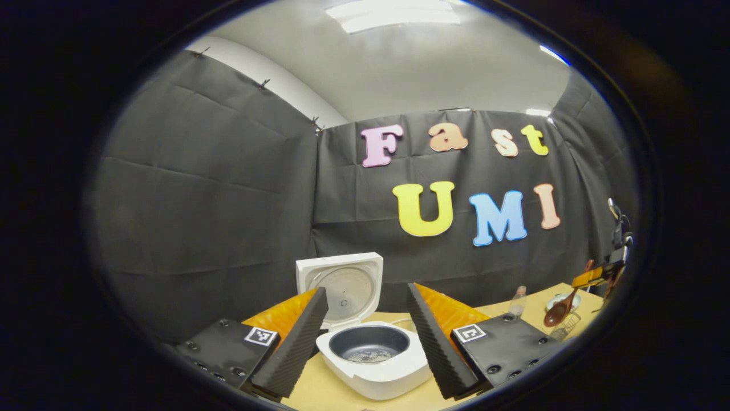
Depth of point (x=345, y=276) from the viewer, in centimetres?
It's about 48 cm away.
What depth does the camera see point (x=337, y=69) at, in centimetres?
It's about 194 cm away.
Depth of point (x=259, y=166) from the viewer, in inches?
The depth is 34 in.
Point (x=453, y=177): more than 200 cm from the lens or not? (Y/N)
N
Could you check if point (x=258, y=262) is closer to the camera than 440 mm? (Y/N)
N
